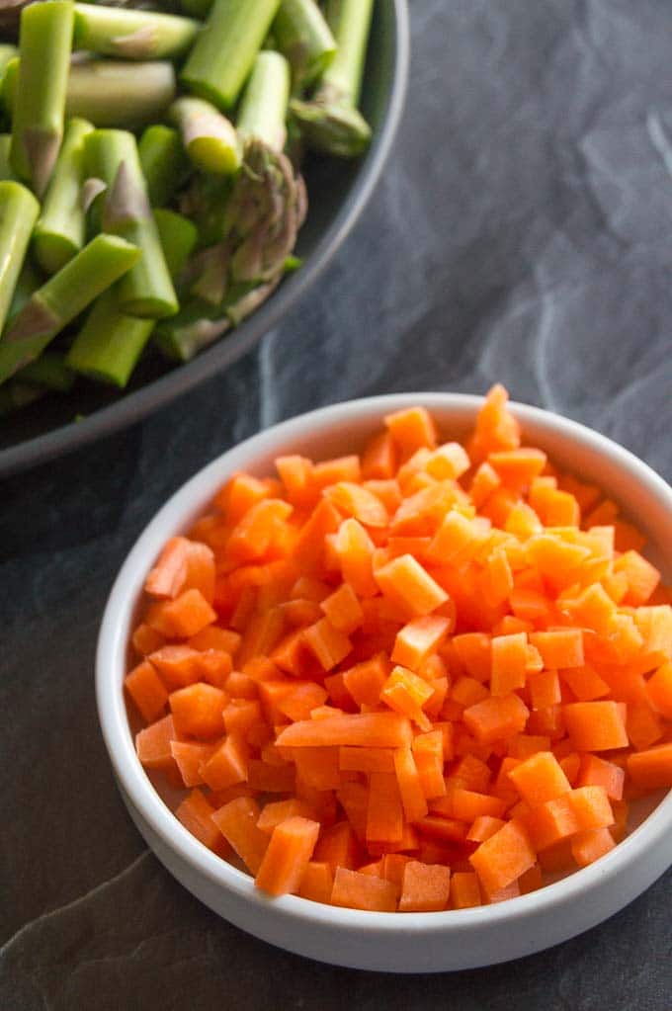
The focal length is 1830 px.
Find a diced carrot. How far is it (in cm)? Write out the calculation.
Location: (350, 731)
Opposite edges: (279, 735), (410, 729)
Size in the image = sqrt((410 - 279)^2 + (735 - 729)^2) = 131 px
Real size: about 2.2 cm
Depth = focal length * real size / size in the image = 1830 * 2.2 / 131 = 30.7 cm
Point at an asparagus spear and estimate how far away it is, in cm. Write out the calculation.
Location: (131, 222)
Opposite edges: (105, 129), (155, 317)
Size in the image = sqrt((155 - 105)^2 + (317 - 129)^2) = 195 px
Real size: about 3.8 cm
Depth = focal length * real size / size in the image = 1830 * 3.8 / 195 = 35.7 cm
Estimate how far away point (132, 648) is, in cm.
33.5
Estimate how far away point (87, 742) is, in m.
0.348
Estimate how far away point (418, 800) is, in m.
0.303
